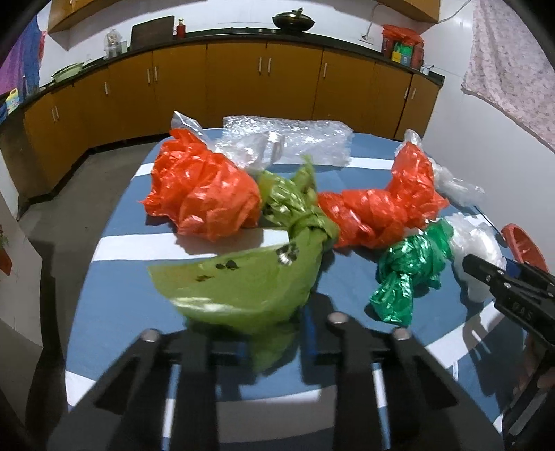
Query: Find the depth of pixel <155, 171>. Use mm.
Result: 144mm
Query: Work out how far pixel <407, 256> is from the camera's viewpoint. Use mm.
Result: 129mm
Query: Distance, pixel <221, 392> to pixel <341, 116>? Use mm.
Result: 1713mm
